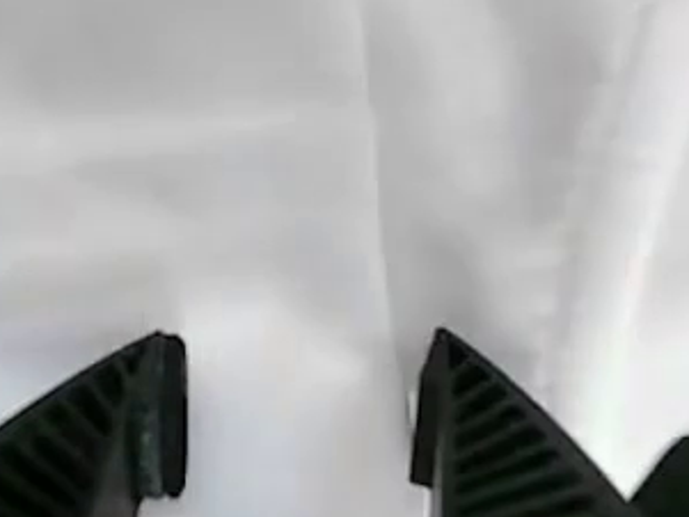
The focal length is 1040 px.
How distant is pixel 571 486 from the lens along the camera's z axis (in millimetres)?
105

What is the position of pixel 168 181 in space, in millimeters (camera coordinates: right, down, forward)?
(-23, -10, 133)

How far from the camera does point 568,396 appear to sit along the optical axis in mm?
143

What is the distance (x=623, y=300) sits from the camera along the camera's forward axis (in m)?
0.142

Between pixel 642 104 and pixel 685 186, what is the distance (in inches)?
0.49

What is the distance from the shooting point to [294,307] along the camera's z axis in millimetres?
139

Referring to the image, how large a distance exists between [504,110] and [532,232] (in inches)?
0.64

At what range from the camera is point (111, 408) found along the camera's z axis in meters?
0.117

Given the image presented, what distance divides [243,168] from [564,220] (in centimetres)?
4.2

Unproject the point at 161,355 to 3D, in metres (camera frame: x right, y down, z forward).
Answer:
(-0.022, 0.012, 0.126)

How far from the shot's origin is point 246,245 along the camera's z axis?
0.448 feet

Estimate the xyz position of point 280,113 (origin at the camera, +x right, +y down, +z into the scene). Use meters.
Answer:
(-0.008, -0.019, 0.134)

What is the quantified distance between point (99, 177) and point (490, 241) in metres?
0.052

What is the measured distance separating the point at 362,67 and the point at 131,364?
0.048 m

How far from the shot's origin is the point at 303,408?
0.467ft

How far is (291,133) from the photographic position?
0.134 meters

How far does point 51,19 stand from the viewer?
0.127m
